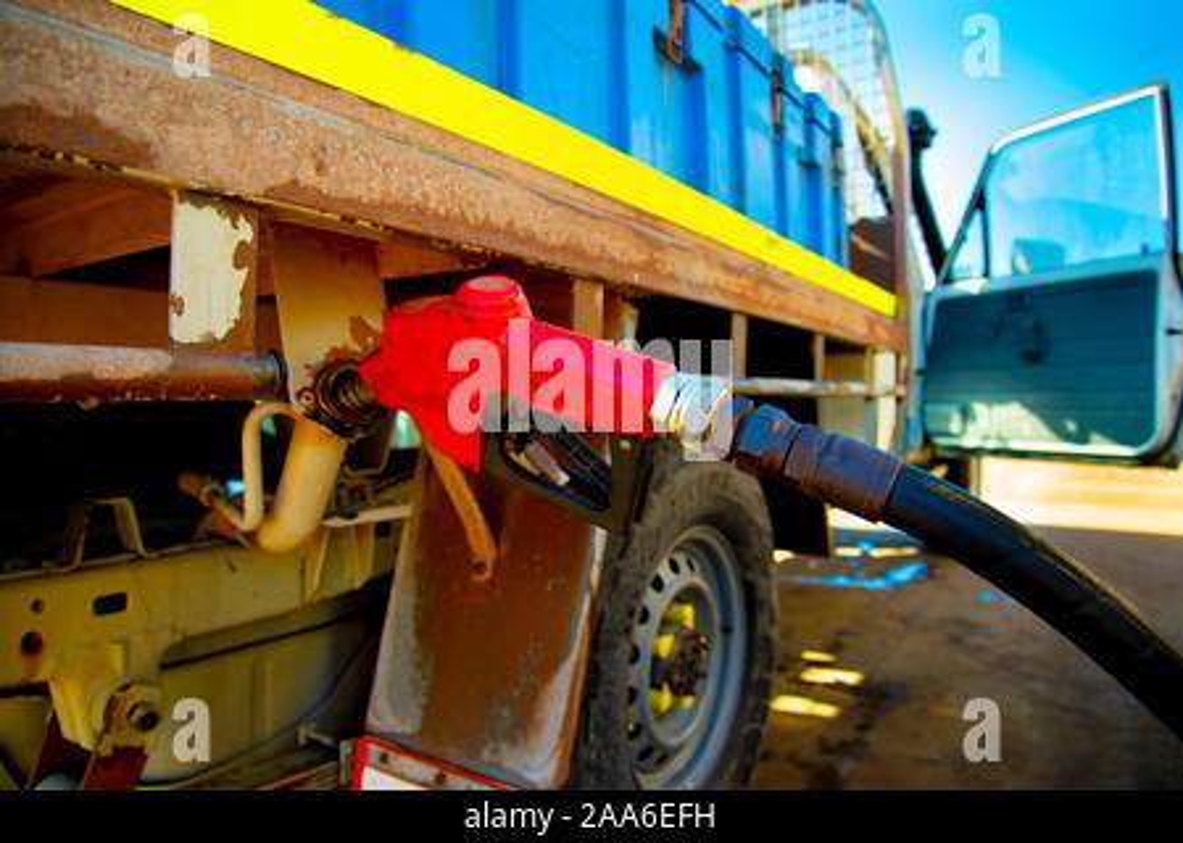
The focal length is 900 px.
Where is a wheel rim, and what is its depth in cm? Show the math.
Position in the image: (686, 662)
Edges: (670, 786), (704, 525)
Size in pixels = sqrt((704 - 670)^2 + (786 - 525)^2) = 263 px
True size: about 53.9 cm
Depth = focal length * true size / size in pixels = 900 * 53.9 / 263 = 184.4 cm
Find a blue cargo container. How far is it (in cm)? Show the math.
Position in the image: (791, 154)
Edges: (783, 56), (797, 241)
Size in pixels = sqrt((797 - 783)^2 + (241 - 56)^2) = 186 px
True size: about 43.1 cm
Depth = focal length * true size / size in pixels = 900 * 43.1 / 186 = 208.5 cm
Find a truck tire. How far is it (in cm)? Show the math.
Position in the image: (678, 652)
Edges: (652, 788), (717, 464)
Size in pixels = sqrt((717 - 652)^2 + (788 - 464)^2) = 330 px
True size: about 66.4 cm
Depth = focal length * true size / size in pixels = 900 * 66.4 / 330 = 181.1 cm
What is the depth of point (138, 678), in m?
1.504
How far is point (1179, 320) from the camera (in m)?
2.824
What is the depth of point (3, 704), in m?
1.504
